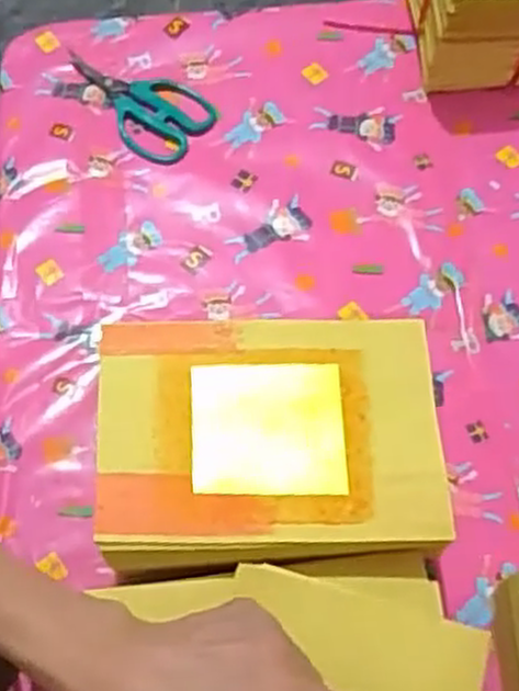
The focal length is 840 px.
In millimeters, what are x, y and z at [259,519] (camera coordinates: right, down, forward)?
(-1, 113, 549)

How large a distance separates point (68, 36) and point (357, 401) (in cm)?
46.7

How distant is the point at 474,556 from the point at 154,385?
0.269m

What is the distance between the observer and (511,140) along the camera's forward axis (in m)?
0.774

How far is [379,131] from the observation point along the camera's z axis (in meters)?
0.771

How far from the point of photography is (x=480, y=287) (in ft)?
2.365

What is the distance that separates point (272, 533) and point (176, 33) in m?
0.496

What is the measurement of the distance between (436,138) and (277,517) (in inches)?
15.57

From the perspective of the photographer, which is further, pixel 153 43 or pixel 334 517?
pixel 153 43

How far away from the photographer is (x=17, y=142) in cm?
75.0

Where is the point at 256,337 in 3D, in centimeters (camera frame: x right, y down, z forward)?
(-0.4, -0.6, 59.9)

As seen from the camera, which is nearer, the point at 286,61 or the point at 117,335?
the point at 117,335

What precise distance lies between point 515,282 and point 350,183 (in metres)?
0.161

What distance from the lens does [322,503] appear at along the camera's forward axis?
0.554m

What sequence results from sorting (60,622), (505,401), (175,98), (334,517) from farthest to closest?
(175,98), (505,401), (334,517), (60,622)

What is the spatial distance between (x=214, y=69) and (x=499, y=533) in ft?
1.553

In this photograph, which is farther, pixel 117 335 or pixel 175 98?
pixel 175 98

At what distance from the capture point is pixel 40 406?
0.661m

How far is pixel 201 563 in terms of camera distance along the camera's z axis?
0.557 meters

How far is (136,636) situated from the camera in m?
0.371

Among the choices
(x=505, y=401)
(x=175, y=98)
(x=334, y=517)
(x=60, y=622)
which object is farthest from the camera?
(x=175, y=98)

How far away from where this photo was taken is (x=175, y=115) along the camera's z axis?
0.764 meters

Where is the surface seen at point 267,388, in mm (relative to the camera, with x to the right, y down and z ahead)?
(4, 30, 585)
